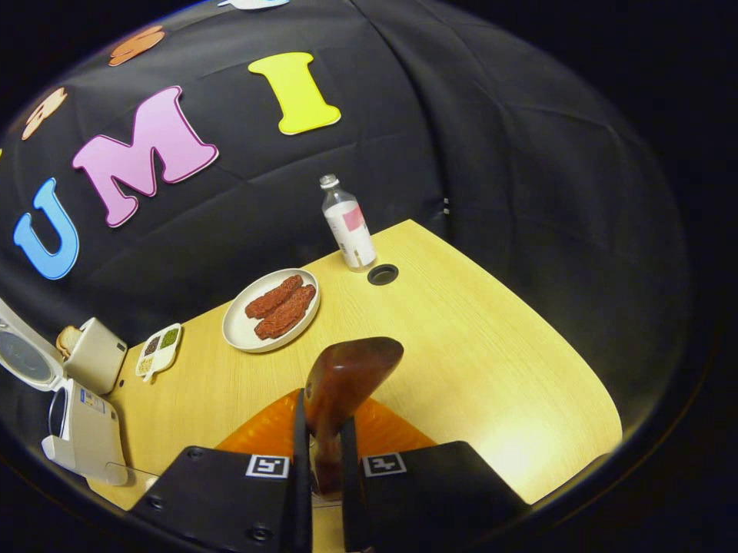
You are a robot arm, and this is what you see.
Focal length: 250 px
Operator: what is distance of the spot at (401, 144) to the camera
Use centimetres.
Robot: about 63.7 centimetres
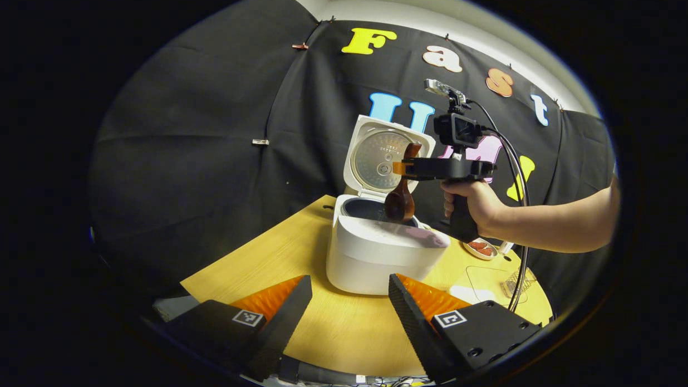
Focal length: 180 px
Operator: what is distance of the wooden table @ (303, 248) to the camera
Use centimetres.
Robot: about 42.7 centimetres
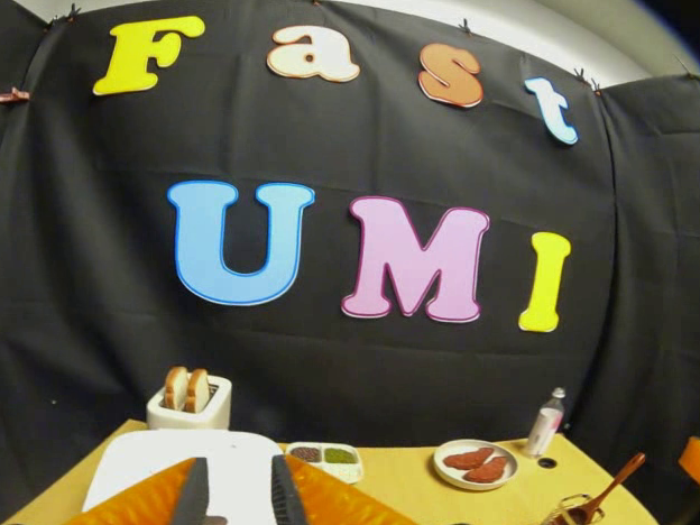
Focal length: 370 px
Operator: what is distance of the spot at (176, 215) to the camera
Use centimetres.
Robot: about 69.1 centimetres
